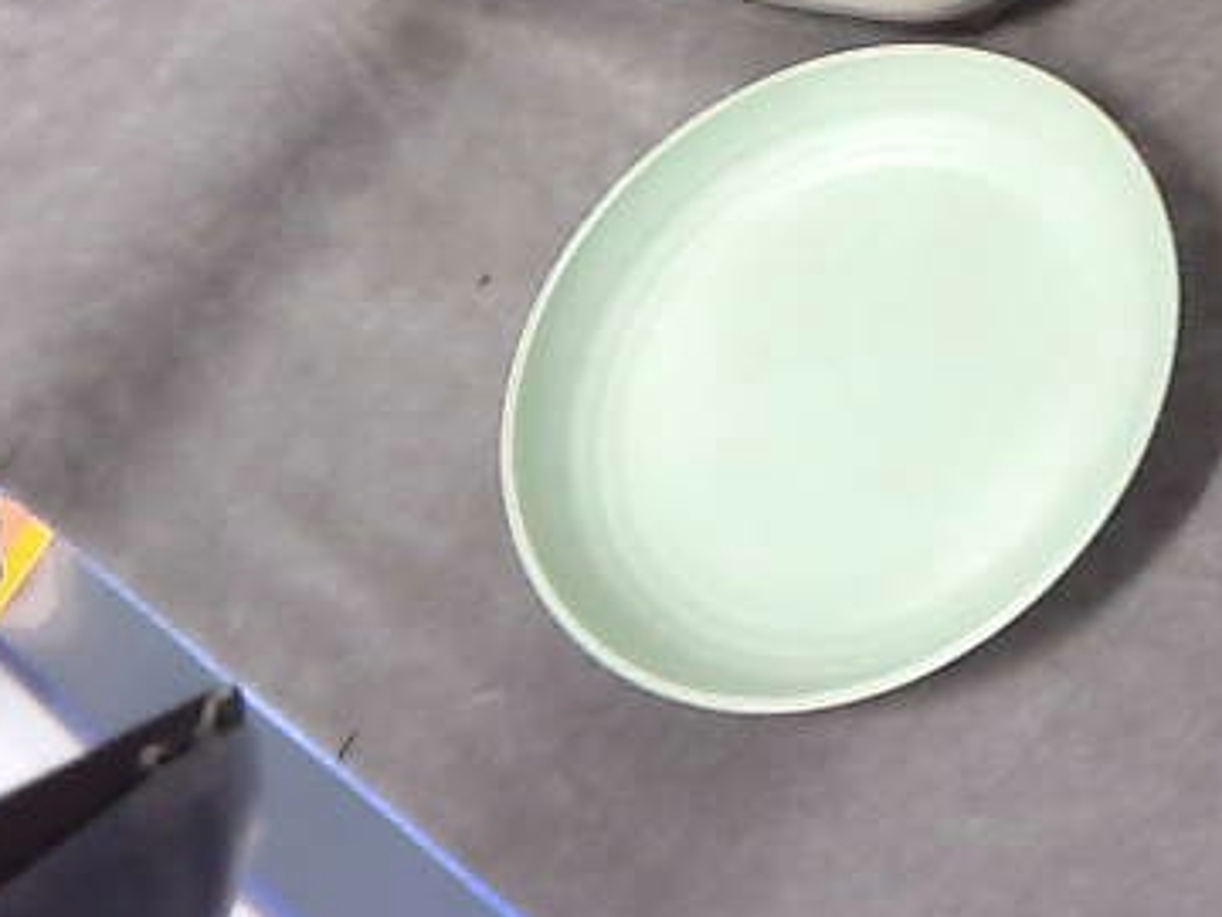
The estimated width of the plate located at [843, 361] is 0.200 m.
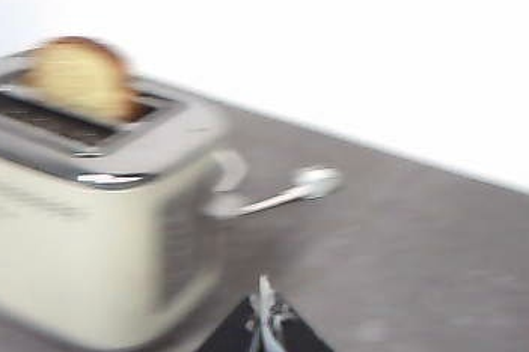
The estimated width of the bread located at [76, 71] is 0.057 m.
